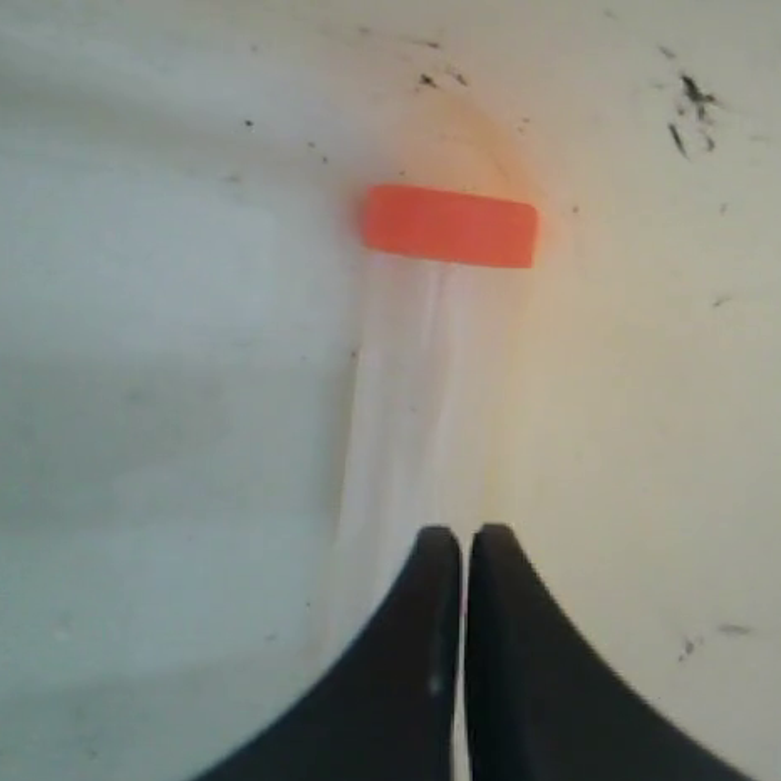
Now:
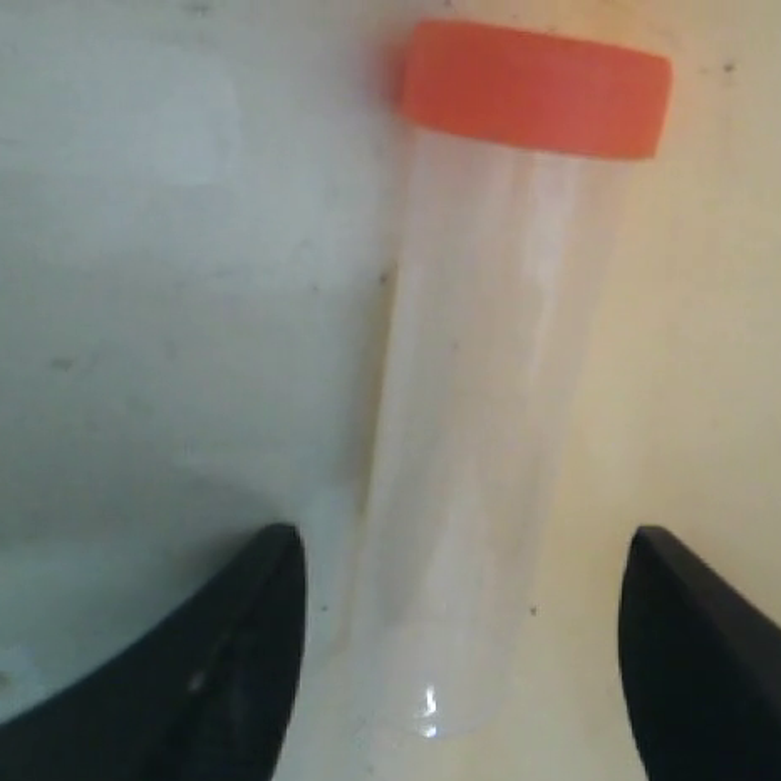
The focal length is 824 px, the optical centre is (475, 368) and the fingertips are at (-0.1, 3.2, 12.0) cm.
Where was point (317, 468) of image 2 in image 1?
[299, 502]
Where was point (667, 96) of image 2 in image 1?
[536, 229]
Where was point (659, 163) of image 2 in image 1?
[535, 270]
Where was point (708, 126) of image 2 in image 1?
[568, 247]
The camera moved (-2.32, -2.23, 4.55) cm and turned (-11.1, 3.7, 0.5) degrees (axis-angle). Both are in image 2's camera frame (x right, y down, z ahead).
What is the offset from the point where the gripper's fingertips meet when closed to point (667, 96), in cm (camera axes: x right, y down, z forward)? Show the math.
Same point in image 1: (536, 229)
Lens distortion: small
With the camera's turn undone = (536, 229) rotated by (11.1, -3.7, -0.5) degrees = (482, 57)
Shift in x = 482 - 667 = -185 px
Pixels from centre = 482 - 475 = 7 px
Depth = (focal length * move right - pixels from centre * move ahead) / shift = (824 * (-2.32) - 7 * 4.55) / (-185) = (-1911.68 - 31.85) / (-185) = -1943.53 / (-185) = 10.5 cm
Right of the camera = (x - centre x) * depth / focal length = (667 - 475) * 10.5 / 824 = 2.4 cm
Down from the camera = (y - centre y) * depth / focal length = (96 - 368) * 10.5 / 824 = -3.5 cm
From the fingertips = (right, down, depth) - fingertips = (2.4, -3.5, 10.5) - (-0.1, 3.2, 12.0) = (2.5, -6.7, -1.5) cm
Between the fingers? no
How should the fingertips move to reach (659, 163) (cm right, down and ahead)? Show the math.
Same point in image 1: (535, 270)
Lens distortion: small
With the camera's turn undone = (535, 270) rotated by (11.1, -3.7, -0.5) degrees = (481, 102)
Shift in x = 481 - 659 = -178 px
Pixels from centre = 481 - 475 = 6 px
Depth = (focal length * move right - pixels from centre * move ahead) / shift = (824 * (-2.32) - 6 * 4.55) / (-178) = (-1911.68 - 27.3) / (-178) = -1938.98 / (-178) = 10.9 cm
Right of the camera = (x - centre x) * depth / focal length = (659 - 475) * 10.9 / 824 = 2.4 cm
Down from the camera = (y - centre y) * depth / focal length = (163 - 368) * 10.9 / 824 = -2.7 cm
From the fingertips = (right, down, depth) - fingertips = (2.4, -2.7, 10.9) - (-0.1, 3.2, 12.0) = (2.5, -5.9, -1.1) cm
Between the fingers? no
